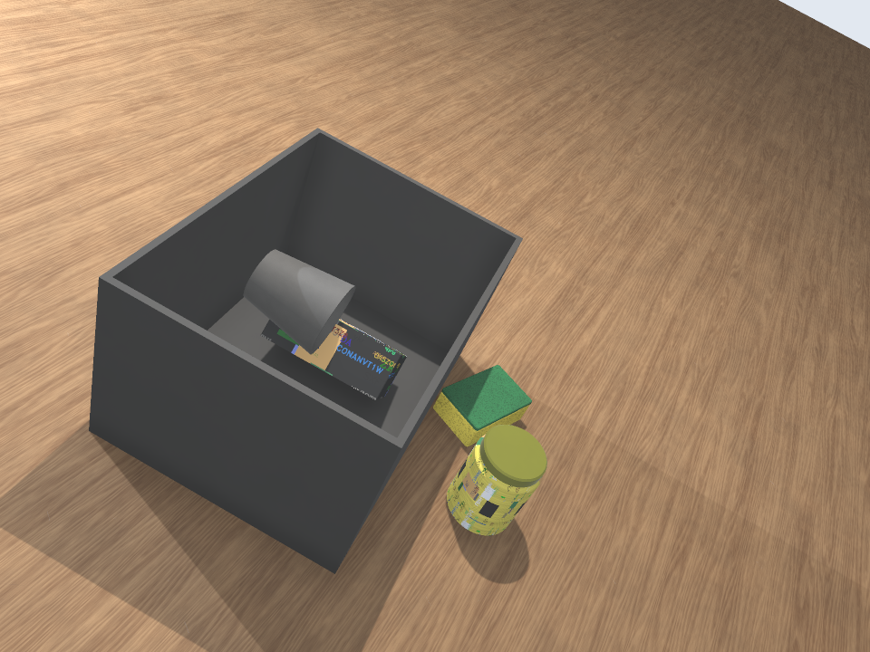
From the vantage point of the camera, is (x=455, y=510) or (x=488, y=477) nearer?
(x=488, y=477)

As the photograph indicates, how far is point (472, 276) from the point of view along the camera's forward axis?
0.967 metres

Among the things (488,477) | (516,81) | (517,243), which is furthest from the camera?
(516,81)

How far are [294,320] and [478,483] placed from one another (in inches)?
10.53

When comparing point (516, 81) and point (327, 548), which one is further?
point (516, 81)

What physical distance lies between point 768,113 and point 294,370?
2.202 metres

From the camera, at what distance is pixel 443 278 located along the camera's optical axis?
98.5 cm

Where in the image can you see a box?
[347,357]

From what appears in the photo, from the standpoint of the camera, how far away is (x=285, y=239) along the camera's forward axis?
1025 mm

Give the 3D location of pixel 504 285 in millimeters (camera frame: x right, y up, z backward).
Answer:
(116, 68, -1222)

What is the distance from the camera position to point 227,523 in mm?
747

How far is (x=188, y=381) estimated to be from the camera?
663 millimetres

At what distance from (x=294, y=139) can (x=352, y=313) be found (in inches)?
17.77

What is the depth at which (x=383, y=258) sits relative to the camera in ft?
3.290

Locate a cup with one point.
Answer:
(298, 298)

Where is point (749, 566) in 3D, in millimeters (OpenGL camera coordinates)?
(415, -317, -960)

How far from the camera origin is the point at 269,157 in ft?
4.105

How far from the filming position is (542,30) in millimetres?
2285

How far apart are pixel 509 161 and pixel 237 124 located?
575 mm
